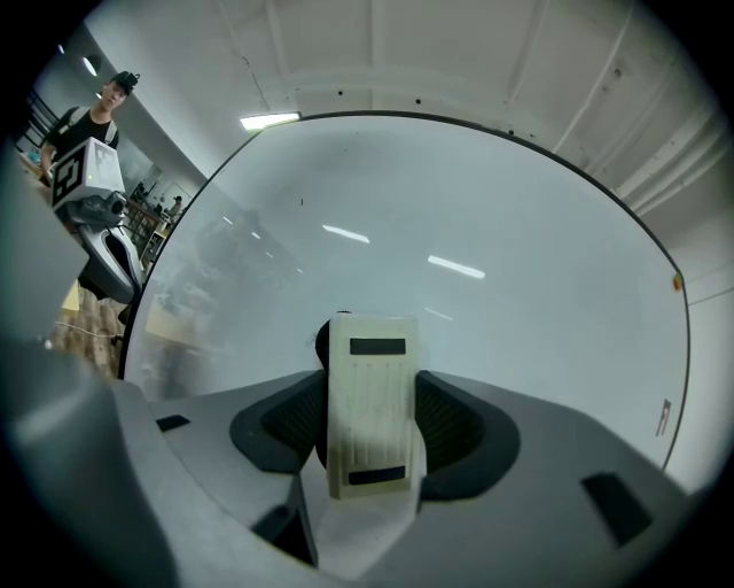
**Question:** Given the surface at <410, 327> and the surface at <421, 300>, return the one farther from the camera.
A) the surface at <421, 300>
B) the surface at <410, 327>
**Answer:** A

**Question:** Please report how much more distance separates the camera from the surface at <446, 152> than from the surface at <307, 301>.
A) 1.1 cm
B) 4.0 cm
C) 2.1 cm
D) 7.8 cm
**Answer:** B

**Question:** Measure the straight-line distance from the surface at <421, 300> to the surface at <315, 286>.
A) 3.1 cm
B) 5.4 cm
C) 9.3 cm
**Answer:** C

